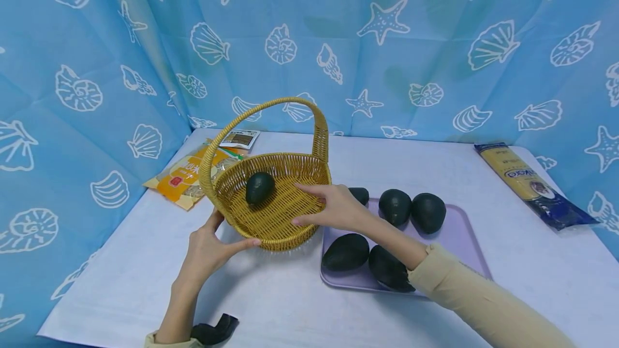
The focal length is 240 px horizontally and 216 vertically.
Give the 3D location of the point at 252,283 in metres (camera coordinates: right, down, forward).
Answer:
(-0.095, 0.220, 0.436)

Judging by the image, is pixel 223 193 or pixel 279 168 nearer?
pixel 223 193

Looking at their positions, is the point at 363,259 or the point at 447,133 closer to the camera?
the point at 363,259

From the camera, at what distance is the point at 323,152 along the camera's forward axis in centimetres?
52.3

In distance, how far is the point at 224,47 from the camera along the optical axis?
54.9cm

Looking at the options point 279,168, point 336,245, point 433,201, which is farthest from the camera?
point 279,168

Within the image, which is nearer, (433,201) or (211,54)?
(433,201)

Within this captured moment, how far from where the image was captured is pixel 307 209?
540 millimetres

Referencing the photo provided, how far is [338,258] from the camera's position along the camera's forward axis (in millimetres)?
422

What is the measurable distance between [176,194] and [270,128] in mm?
350

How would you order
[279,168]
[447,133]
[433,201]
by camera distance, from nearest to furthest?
[433,201] < [279,168] < [447,133]

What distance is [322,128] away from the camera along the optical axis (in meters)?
0.473

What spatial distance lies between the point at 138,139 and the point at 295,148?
38.6 cm

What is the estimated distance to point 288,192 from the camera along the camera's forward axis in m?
0.576

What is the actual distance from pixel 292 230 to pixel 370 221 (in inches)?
8.78

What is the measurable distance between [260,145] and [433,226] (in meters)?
0.496

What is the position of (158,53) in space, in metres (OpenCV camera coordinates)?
(-0.377, -0.348, 0.621)

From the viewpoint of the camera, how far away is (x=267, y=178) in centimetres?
53.6

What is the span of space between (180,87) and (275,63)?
0.300 metres

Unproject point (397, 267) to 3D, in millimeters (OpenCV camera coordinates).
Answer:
(129, 142, 331)

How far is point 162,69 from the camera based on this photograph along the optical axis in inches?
25.71

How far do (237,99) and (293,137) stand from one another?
0.641 ft

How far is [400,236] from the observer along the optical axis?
0.313 m
